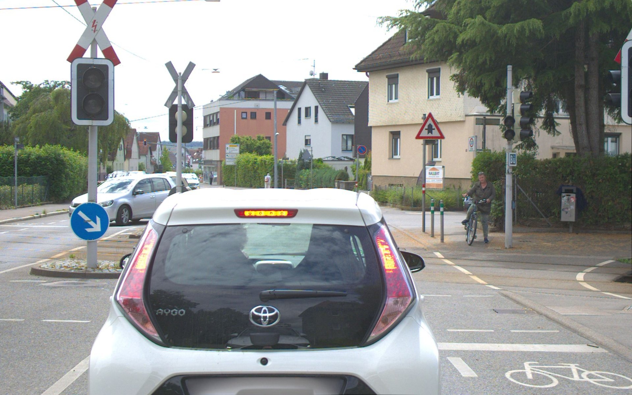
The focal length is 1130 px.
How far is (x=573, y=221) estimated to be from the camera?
27581 millimetres

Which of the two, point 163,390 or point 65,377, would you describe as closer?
point 163,390

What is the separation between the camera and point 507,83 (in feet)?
101

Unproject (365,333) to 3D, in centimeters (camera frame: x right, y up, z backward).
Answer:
(23, -62, -502)

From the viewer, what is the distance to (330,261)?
5037 millimetres

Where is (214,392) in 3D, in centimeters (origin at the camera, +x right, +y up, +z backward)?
(-43, -85, -483)

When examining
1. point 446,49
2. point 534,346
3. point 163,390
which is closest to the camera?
point 163,390

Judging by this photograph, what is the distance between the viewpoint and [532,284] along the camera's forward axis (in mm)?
18354

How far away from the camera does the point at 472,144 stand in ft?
166

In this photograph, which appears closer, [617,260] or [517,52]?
[617,260]

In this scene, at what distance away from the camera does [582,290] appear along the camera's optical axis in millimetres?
17653

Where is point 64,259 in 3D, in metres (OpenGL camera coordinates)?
(-4.60, -1.22, -20.80)

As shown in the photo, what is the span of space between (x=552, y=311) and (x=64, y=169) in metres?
43.8

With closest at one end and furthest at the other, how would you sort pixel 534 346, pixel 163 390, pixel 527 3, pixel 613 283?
pixel 163 390
pixel 534 346
pixel 613 283
pixel 527 3

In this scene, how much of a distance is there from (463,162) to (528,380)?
42956mm

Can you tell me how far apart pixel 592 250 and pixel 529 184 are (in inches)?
173

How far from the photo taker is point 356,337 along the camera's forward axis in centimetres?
499

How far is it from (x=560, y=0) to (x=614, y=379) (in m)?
19.3

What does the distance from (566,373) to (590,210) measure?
63.1ft

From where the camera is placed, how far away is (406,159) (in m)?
56.1

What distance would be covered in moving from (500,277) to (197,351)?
49.6 ft

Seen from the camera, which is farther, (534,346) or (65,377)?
(534,346)

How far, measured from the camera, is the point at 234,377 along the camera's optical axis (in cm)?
490
